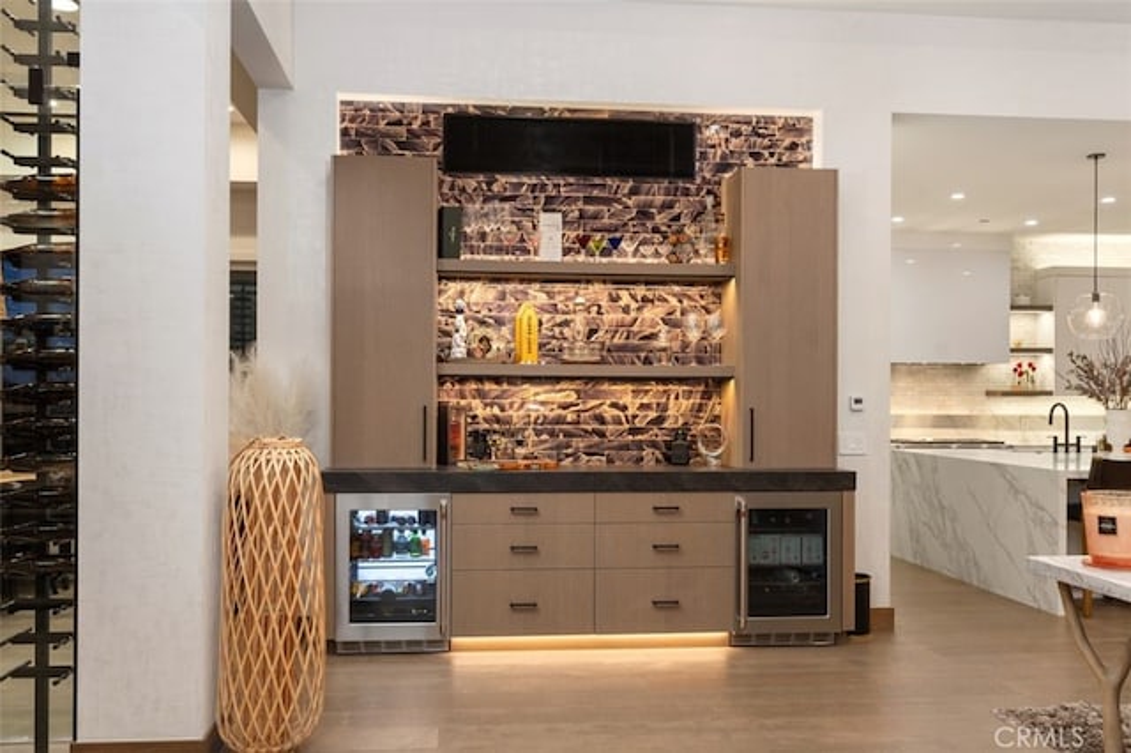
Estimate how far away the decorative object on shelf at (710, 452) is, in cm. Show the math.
Edge pixels: (711, 423), (711, 466)
Physical size ≈ 23.8 cm
Apparent size = 466 − 423 = 43 px
Focal length ≈ 1000 px
Depth = focal length × physical size ÷ apparent size = 1000 × 23.8 ÷ 43 = 553.5 cm
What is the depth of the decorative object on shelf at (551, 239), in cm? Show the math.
Edge pixels: (550, 212), (550, 261)
Physical size ≈ 27.1 cm
Apparent size = 261 − 212 = 49 px
Depth = focal length × physical size ÷ apparent size = 1000 × 27.1 ÷ 49 = 553.1 cm
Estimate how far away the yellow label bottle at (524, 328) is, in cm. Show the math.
Edge pixels: (526, 300), (526, 364)
Physical size ≈ 34.7 cm
Apparent size = 364 − 300 = 64 px
Depth = focal length × physical size ÷ apparent size = 1000 × 34.7 ÷ 64 = 542.2 cm
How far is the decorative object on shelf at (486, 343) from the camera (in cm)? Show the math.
Edge pixels: (468, 345), (510, 345)
Physical size ≈ 23.7 cm
Apparent size = 510 − 468 = 42 px
Depth = focal length × physical size ÷ apparent size = 1000 × 23.7 ÷ 42 = 564.3 cm
